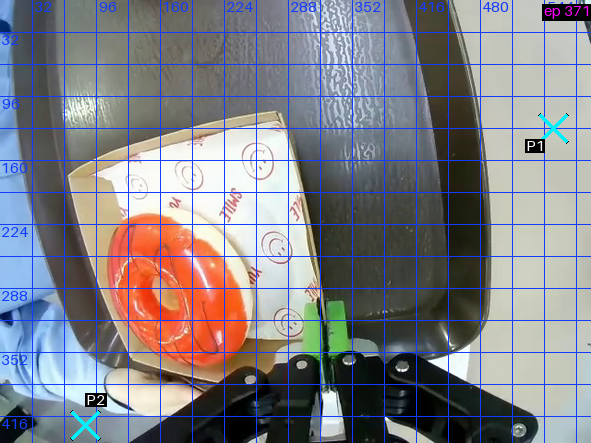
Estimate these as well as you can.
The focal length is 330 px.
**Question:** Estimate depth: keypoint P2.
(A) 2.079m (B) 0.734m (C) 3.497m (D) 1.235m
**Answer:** (A)

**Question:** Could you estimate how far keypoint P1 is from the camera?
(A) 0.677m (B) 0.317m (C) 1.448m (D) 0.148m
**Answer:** (B)

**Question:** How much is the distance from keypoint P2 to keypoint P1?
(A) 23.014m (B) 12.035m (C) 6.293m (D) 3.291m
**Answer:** (D)

